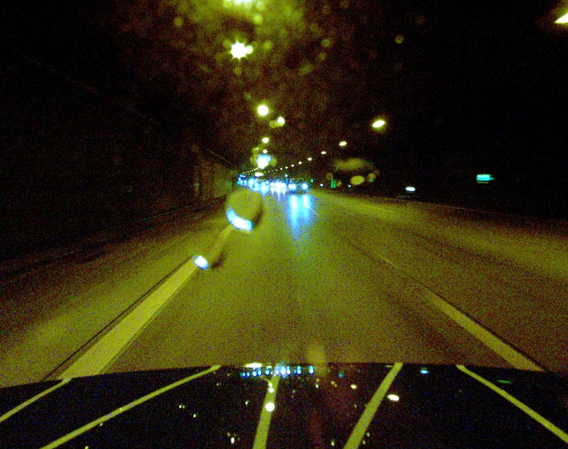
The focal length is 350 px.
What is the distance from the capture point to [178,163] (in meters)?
18.9

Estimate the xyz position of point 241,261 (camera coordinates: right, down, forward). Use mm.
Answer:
(-915, 787, 7695)

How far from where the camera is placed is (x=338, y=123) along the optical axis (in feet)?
79.7

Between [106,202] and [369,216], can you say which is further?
[369,216]

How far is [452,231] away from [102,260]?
31.6 ft

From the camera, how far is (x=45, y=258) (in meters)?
7.82

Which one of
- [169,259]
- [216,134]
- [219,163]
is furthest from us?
[219,163]

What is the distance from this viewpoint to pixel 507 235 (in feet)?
32.5

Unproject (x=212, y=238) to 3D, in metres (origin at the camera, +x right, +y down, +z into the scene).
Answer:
(-2.19, 0.42, 10.96)

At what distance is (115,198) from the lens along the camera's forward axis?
11477 mm

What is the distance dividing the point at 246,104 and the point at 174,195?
19.8 ft

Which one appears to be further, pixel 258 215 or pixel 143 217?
pixel 258 215

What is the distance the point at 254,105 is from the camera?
634 inches

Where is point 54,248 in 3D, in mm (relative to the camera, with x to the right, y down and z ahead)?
(-5496, 560, 8513)

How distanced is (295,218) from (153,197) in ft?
20.7

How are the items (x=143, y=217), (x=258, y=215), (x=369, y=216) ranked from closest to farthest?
(x=143, y=217) < (x=369, y=216) < (x=258, y=215)

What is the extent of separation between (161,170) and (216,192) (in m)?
16.7

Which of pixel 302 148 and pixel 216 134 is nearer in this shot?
pixel 216 134

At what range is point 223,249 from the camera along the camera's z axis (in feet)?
29.9

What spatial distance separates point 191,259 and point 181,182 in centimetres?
1270

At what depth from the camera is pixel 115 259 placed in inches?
331

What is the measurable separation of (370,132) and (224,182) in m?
17.8

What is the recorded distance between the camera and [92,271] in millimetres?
7256
